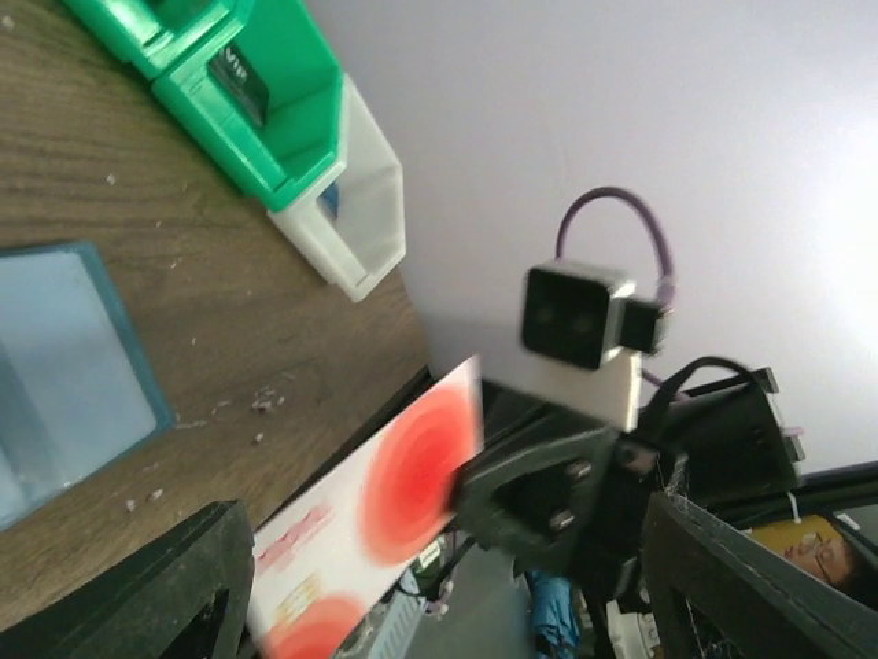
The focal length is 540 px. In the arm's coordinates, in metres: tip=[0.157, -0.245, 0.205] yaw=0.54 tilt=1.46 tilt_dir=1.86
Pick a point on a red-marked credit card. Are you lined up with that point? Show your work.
Red-marked credit card: at (393, 501)
Where the gripper would land if it went straight down: left of the image
Gap right in the image ≈ 0.030 m
Gap up in the image ≈ 0.031 m
Image right, in the arm's axes = (cos(yaw), sin(yaw)) = (cos(0.54), sin(0.54)) = (0.858, 0.514)
Image up, in the arm's axes = (-sin(yaw), cos(yaw)) = (-0.514, 0.858)
Move = gap right · image right + gap up · image up = 0.030 · (0.858, 0.514) + 0.031 · (-0.514, 0.858) = (0.010, 0.042) m
Goal = tip + move = (0.157, -0.245) + (0.010, 0.042) = (0.167, -0.203) m
Distance to move = √(0.010² + 0.042²) = 0.043 m
Lined up (within 0.02 m)? 0.043 ≥ 0.02, so no
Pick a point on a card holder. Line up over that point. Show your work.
Card holder: at (69, 372)
Where the gripper would land if it went straight down: left of the image
Gap right in the image ≈ 0.002 m
Gap up in the image ≈ 0.118 m
Image right, in the arm's axes = (cos(yaw), sin(yaw)) = (cos(0.54), sin(0.54)) = (0.858, 0.514)
Image up, in the arm's axes = (-sin(yaw), cos(yaw)) = (-0.514, 0.858)
Move = gap right · image right + gap up · image up = 0.002 · (0.858, 0.514) + 0.118 · (-0.514, 0.858) = (-0.059, 0.102) m
Goal = tip + move = (0.157, -0.245) + (-0.059, 0.102) = (0.098, -0.143) m
Distance to move = √((-0.059)² + 0.102²) = 0.118 m
Lined up already (within 0.02 m)? 0.118 ≥ 0.02, so no
